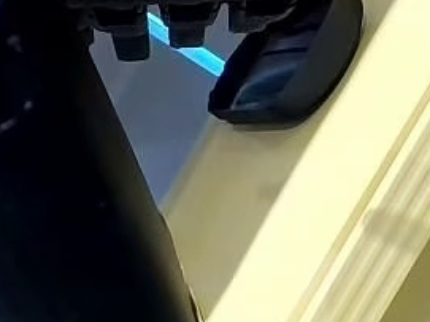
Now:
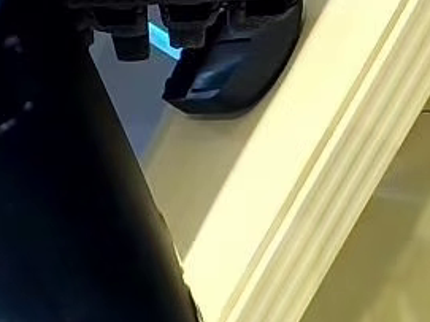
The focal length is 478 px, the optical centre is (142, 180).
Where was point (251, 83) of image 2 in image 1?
[306, 93]
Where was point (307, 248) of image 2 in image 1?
[373, 266]
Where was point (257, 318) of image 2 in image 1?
out of view
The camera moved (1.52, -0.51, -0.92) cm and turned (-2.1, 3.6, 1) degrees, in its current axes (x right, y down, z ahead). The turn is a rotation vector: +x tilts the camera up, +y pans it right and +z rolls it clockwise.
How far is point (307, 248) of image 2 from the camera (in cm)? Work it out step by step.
Match in image 1: (373, 266)
Lens distortion: small
With the camera's turn undone = (373, 266) rotated by (2.1, -3.6, -1) degrees = (337, 242)
Parallax in x = 337 - 307 = 30 px
Pixels from centre = 337 - 142 = 195 px
Depth = (focal length * move right - pixels from centre * move ahead) / parallax = (478 * 1.52 - 195 * (-0.92)) / 30 = (726.56 - (-179.4)) / 30 = 905.96 / 30 = 30.2 cm
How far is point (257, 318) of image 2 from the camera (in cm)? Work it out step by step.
Match in image 1: out of view, so can't triangulate
Depth by eye ~ 29.2 cm
